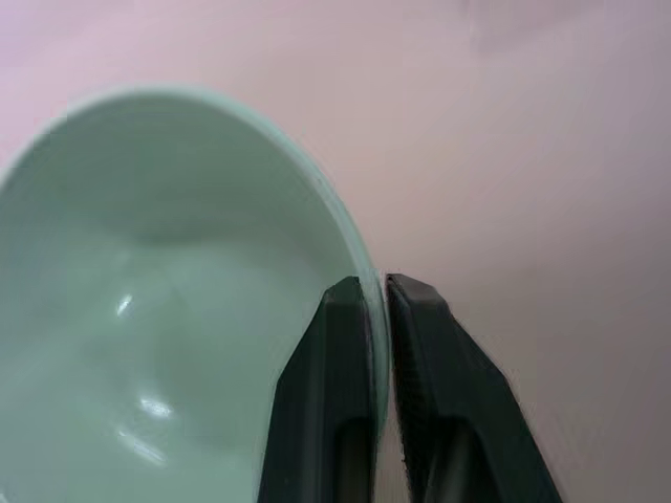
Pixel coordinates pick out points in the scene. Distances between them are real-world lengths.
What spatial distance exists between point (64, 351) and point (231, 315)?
0.206 feet

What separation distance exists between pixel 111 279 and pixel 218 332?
0.145 feet

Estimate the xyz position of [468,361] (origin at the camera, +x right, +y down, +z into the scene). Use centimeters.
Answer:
(2.2, 1.7, 6.7)

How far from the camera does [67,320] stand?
0.464ft

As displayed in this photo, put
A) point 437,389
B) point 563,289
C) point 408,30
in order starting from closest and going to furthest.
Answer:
1. point 437,389
2. point 563,289
3. point 408,30

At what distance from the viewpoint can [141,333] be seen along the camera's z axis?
0.14 m

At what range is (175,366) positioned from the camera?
0.14 m

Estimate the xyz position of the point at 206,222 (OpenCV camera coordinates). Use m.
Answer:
(-0.041, -0.010, 0.130)

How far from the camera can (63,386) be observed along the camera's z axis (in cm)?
13.9

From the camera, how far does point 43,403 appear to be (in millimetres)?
135

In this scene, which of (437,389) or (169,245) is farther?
(169,245)

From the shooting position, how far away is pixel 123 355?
0.470 feet

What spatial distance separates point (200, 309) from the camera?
0.14 m

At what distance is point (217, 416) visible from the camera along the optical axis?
0.14 metres

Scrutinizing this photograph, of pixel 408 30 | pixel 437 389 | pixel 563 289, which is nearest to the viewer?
pixel 437 389

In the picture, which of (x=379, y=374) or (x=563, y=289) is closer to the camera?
(x=379, y=374)

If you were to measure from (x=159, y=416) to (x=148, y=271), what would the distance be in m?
0.05

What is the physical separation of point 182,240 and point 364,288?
0.07 m

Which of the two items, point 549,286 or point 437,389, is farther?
point 549,286

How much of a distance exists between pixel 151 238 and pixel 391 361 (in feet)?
0.31

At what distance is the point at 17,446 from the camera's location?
0.13 metres

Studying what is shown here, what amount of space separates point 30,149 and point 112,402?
0.09m

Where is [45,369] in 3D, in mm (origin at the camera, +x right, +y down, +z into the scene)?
(-98, 39, 138)
